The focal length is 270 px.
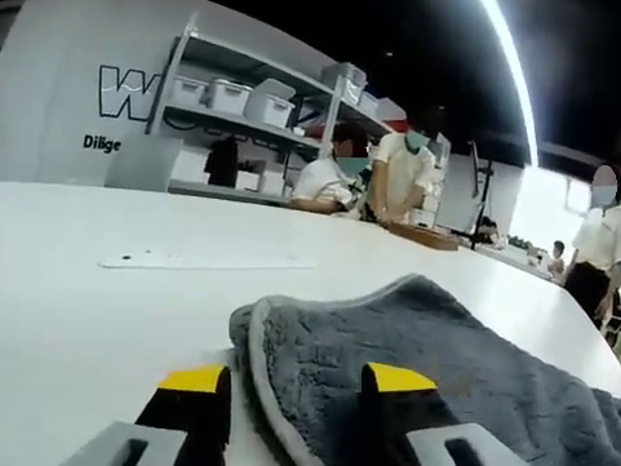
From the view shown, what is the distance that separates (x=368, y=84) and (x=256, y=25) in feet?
6.488

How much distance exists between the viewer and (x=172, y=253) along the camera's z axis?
293 mm

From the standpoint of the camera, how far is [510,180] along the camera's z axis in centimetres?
447.7

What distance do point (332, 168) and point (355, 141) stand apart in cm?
25.6

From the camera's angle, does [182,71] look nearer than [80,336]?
No

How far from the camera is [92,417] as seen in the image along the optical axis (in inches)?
2.70

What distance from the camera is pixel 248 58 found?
1.836 m

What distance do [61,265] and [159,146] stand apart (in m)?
1.566

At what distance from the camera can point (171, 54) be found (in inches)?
74.60

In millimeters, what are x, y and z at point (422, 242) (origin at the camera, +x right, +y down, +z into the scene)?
(483, 34, 1104)

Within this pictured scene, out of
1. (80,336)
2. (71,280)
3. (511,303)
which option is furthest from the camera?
(511,303)

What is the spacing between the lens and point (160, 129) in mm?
2089

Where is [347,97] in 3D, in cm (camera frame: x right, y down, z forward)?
(40.9, -143.3, 262.4)

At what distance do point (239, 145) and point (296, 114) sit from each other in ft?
2.521

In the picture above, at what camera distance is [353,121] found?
316.1 centimetres

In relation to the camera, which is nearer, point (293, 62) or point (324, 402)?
point (324, 402)

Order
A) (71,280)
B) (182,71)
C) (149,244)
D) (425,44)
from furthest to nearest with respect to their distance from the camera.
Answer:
(425,44)
(182,71)
(149,244)
(71,280)

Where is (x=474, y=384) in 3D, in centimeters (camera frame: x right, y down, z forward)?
(12.1, 10.6, 14.9)

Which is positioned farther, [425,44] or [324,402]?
[425,44]

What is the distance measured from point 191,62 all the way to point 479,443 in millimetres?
2772

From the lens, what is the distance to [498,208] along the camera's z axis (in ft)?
15.236

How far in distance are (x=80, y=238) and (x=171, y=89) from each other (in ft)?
6.311

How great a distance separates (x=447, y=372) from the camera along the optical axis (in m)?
0.161
